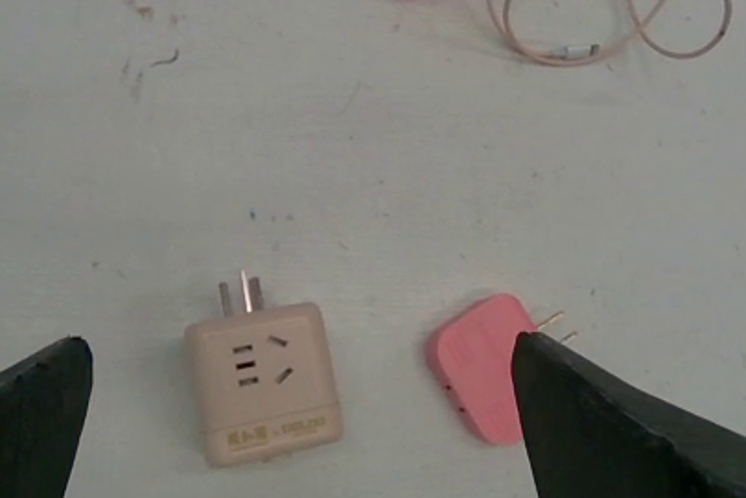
### After img = np.fliplr(img), which side of the pink plug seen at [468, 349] is the beige cube adapter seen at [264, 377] on, left or right?
right

### Is a rightward move in the image the correct choice for getting from the pink plug to the beige cube adapter?
no

